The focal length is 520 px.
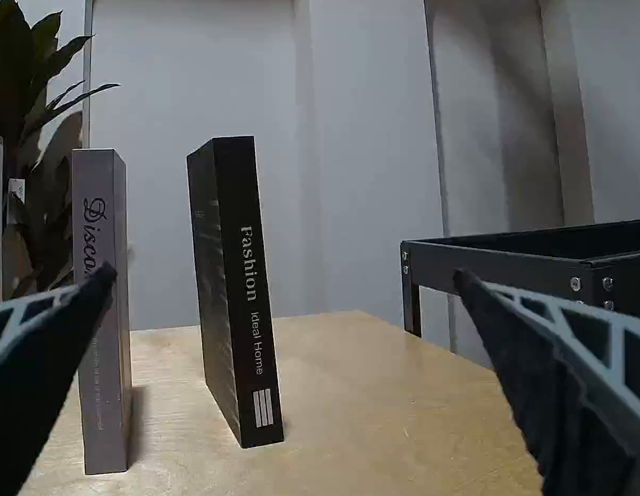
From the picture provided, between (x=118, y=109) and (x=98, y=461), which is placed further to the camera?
(x=118, y=109)

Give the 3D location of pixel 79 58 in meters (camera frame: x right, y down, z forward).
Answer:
(-0.777, -0.588, 1.519)

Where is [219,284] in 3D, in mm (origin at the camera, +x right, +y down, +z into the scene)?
(-84, 33, 438)

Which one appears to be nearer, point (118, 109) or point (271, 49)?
point (118, 109)

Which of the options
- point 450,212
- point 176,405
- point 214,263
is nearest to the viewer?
point 214,263

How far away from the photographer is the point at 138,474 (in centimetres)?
38.2

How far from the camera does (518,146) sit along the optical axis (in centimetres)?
233.8

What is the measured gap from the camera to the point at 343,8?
5.964ft

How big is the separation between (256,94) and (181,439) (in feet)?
5.412

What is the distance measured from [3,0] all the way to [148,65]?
669 mm

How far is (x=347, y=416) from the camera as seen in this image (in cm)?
48.4

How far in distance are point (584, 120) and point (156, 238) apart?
1.891 metres

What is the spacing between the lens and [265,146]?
1.935 m

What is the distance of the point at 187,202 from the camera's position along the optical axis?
186.1cm

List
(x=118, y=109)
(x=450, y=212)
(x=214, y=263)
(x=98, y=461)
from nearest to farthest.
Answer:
(x=98, y=461)
(x=214, y=263)
(x=118, y=109)
(x=450, y=212)

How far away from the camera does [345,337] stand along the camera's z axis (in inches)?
29.27

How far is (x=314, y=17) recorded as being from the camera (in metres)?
1.783

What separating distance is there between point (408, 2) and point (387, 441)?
187.0 centimetres

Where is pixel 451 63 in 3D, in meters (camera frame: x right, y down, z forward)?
(0.598, -0.807, 2.207)

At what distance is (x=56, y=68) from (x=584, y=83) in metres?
2.158

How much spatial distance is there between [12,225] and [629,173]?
2504 millimetres

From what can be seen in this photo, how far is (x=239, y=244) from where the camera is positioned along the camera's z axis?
16.31 inches

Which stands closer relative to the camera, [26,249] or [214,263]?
[214,263]
